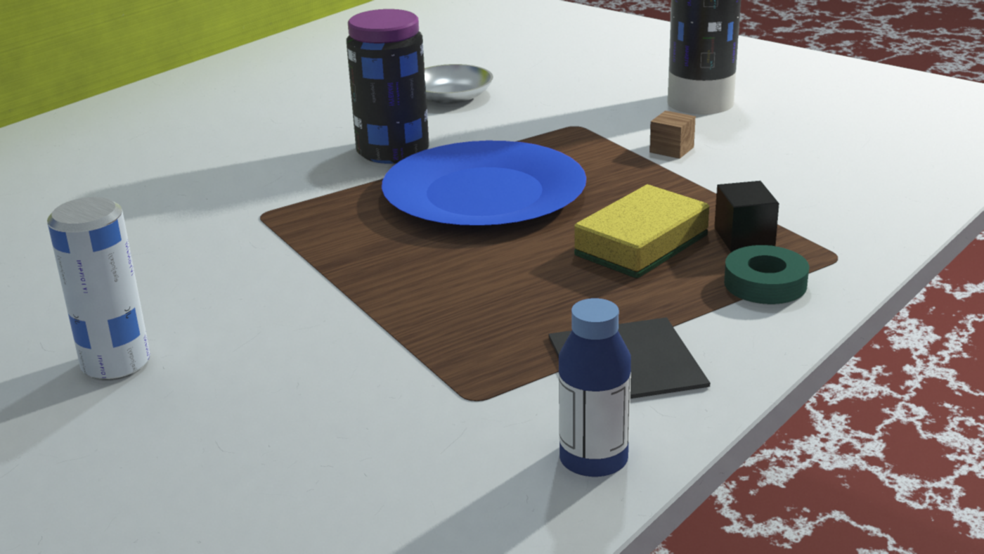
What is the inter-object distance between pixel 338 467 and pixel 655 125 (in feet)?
1.945

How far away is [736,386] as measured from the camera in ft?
3.005

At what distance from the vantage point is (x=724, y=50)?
136.1 centimetres

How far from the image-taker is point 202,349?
98.5cm

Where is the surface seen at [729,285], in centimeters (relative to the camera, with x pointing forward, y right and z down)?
(103.4, 19.9, 0.7)

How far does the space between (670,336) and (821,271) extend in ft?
0.587

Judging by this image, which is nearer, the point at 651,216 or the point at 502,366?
the point at 502,366

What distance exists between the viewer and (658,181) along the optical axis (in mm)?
1237

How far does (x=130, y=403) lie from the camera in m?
0.921

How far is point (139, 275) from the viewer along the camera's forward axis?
3.601ft

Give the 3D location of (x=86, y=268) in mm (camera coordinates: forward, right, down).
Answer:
(899, -294, -6)

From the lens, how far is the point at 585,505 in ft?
2.631

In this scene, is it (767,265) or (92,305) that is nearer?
(92,305)

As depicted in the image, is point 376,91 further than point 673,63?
No

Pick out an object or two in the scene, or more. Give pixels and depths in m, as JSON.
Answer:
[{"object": "block", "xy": [672, 134], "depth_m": 1.279}, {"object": "can", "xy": [99, 287], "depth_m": 0.908}]

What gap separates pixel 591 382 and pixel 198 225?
1.754ft

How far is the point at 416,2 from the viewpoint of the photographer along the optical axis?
1.817m

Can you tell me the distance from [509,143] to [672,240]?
0.273 m
